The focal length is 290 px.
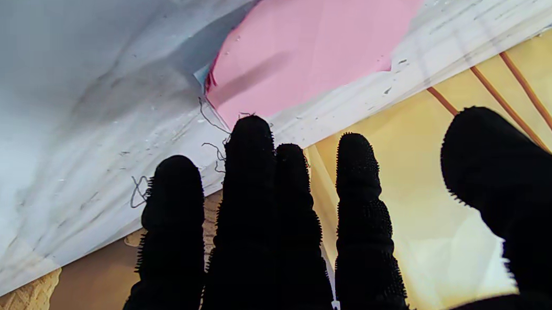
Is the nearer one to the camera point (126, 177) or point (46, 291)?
point (126, 177)

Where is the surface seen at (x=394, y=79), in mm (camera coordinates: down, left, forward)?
(-93, -145, 339)

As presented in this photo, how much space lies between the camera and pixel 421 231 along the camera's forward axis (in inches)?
16.79

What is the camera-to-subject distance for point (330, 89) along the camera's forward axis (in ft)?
0.897

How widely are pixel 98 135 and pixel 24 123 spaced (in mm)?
38

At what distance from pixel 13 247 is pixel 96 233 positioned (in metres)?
0.109

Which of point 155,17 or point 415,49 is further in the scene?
point 415,49

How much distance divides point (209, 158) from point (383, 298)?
0.255 m

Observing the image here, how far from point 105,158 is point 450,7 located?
0.285m

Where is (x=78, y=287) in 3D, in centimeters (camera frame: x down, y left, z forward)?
(23.1, 34.3, 52.1)

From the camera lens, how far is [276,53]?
17.1 cm

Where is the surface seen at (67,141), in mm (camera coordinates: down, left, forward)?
(-8, 117, 169)

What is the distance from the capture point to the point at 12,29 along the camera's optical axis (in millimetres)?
96

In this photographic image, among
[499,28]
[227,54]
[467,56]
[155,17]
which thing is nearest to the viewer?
[155,17]

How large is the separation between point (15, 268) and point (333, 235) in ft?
1.435

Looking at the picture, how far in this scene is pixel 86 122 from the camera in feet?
0.524

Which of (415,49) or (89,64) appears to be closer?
(89,64)

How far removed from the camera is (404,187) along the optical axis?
1.470ft

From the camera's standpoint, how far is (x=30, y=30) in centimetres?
10.0

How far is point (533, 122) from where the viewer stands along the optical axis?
1.445 feet

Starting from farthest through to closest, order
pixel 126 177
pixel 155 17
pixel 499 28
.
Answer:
pixel 499 28 > pixel 126 177 > pixel 155 17

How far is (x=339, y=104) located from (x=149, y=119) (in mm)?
219

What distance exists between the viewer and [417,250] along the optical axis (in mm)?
420
